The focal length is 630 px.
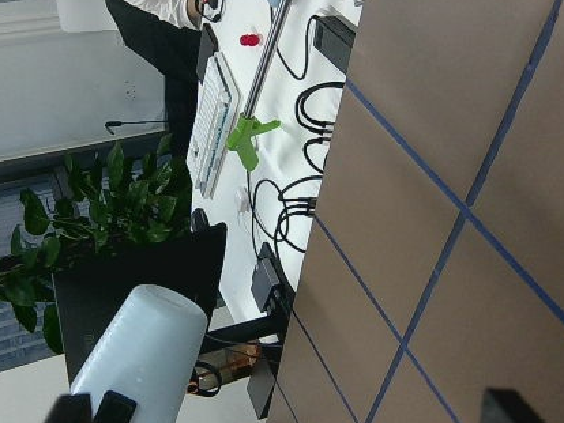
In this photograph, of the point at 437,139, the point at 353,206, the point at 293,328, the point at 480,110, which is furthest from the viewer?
the point at 293,328

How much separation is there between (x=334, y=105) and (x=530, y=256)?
0.423 metres

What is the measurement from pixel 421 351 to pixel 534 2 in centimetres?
43.1

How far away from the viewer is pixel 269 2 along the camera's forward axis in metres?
1.020

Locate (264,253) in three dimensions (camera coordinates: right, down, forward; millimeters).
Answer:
(-37, 90, 1358)

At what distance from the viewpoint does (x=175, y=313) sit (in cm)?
43.7

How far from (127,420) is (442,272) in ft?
1.318

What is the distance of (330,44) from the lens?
2.922ft

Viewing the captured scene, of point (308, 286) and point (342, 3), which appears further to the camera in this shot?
point (308, 286)

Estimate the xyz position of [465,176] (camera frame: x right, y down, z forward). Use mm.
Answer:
(178, -35, 633)

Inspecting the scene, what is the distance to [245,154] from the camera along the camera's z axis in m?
1.161

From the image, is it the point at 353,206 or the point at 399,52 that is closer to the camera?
the point at 399,52

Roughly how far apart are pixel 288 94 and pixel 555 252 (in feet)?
2.066

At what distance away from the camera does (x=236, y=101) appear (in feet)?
4.300

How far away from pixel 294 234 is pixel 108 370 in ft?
2.484

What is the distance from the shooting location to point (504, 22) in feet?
1.768

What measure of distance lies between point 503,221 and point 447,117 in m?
0.114

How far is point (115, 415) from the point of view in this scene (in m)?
0.417

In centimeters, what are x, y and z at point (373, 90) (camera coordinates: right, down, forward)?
(10.6, -14.1, 73.6)

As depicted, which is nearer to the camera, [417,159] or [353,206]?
[417,159]

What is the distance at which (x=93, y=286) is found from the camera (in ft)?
3.578

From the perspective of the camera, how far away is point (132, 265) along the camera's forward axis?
1.098 metres

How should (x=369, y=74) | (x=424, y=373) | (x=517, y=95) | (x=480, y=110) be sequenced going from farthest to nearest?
(x=424, y=373), (x=369, y=74), (x=480, y=110), (x=517, y=95)
